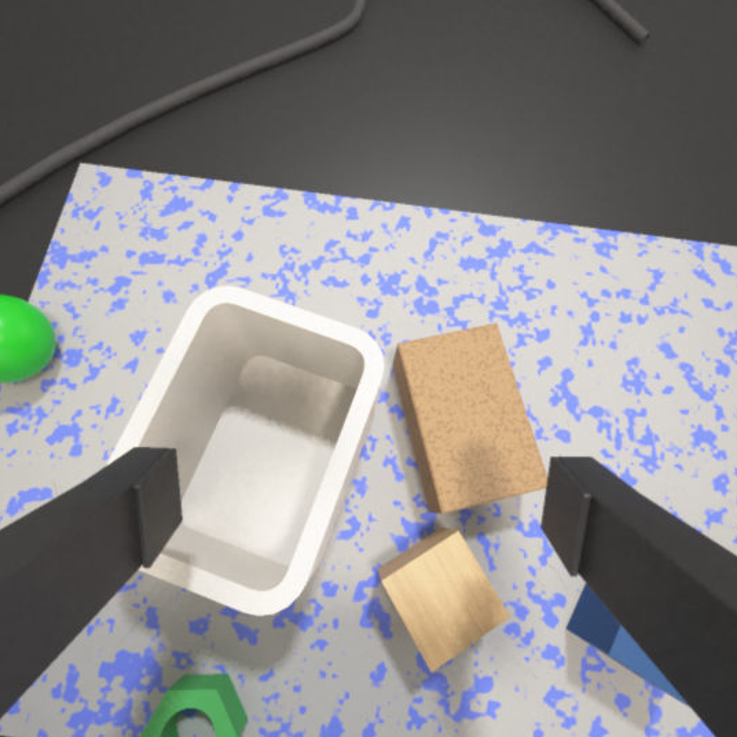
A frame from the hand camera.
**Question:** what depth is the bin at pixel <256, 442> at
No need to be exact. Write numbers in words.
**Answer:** Twenty-one centimetres

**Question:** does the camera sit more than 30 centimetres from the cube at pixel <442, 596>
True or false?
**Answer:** False

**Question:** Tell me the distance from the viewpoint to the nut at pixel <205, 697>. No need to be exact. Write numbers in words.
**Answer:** Seventeen centimetres

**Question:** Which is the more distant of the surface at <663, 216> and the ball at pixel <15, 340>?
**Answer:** The surface at <663, 216>

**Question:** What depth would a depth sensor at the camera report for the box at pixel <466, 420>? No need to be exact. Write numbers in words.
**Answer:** Nineteen centimetres

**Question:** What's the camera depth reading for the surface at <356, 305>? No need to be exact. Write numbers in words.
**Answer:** Twenty-four centimetres

